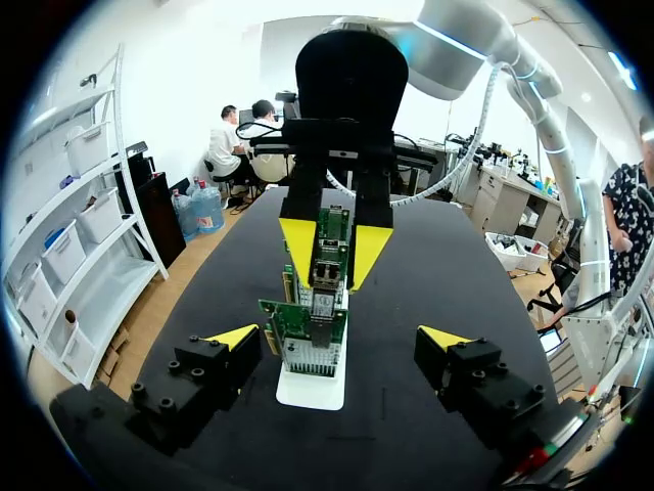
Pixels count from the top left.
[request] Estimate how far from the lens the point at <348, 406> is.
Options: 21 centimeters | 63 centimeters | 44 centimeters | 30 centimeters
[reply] 21 centimeters
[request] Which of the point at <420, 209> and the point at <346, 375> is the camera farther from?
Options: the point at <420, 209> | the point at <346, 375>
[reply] the point at <420, 209>
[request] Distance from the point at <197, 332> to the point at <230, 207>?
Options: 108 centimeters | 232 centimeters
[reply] 232 centimeters
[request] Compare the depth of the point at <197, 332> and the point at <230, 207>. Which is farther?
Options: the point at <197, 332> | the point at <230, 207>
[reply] the point at <230, 207>
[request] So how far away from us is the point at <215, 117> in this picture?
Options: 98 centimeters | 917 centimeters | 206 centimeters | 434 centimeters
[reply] 206 centimeters
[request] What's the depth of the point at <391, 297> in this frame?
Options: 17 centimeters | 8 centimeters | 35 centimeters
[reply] 35 centimeters
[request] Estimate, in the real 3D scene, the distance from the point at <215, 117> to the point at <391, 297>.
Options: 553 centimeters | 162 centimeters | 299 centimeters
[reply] 299 centimeters
